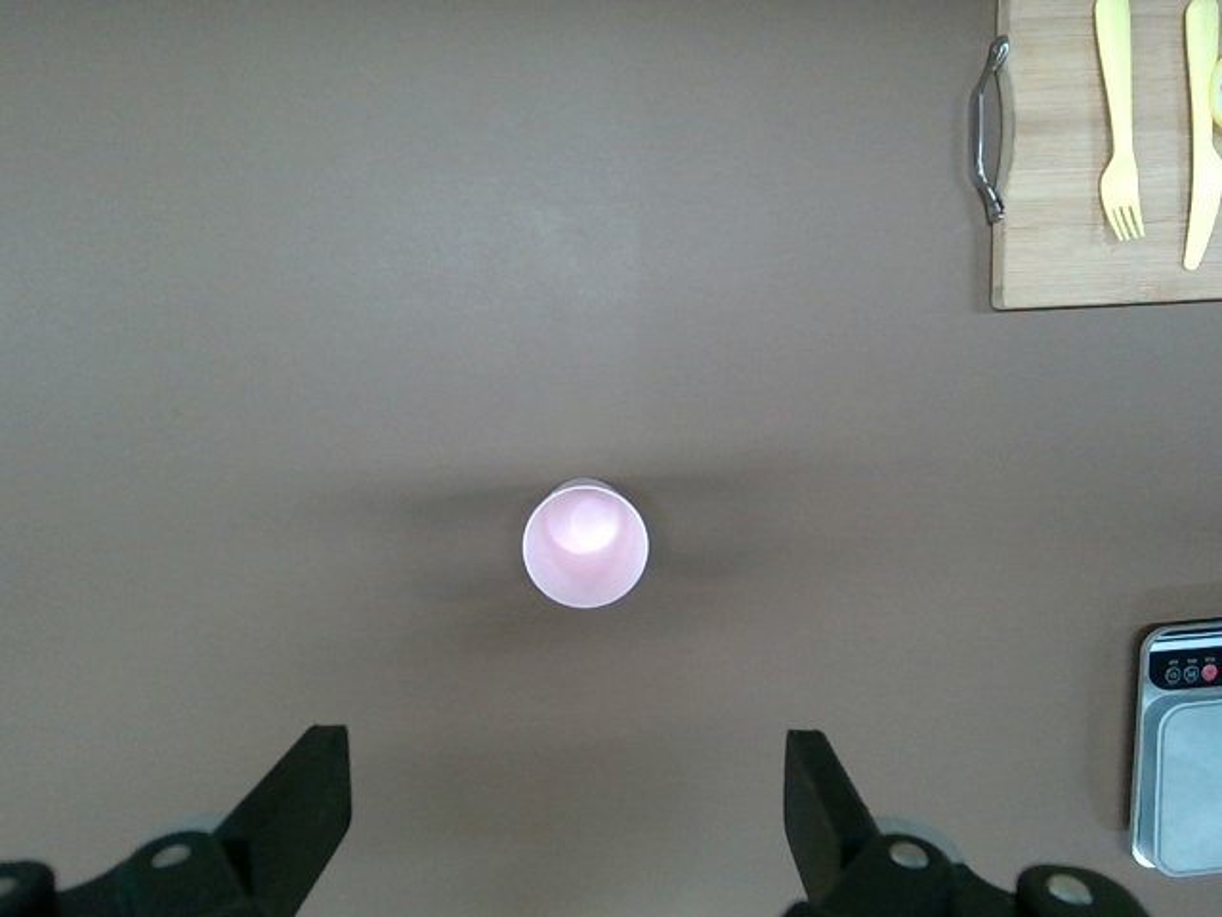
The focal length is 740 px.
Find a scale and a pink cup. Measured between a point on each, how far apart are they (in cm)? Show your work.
Scale: at (1177, 749), depth: about 55.4 cm
Pink cup: at (587, 539), depth: about 52.8 cm
Difference across the image: about 47.3 cm
Depth difference = 55.4 - 52.8 = 2.6 cm
Total distance = sqrt(difference across the image^2 + depth difference^2) = sqrt(47.3^2 + 2.6^2) = 47.4 cm
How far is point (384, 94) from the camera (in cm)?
47.5
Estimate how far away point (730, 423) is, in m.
0.527
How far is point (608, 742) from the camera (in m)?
0.561
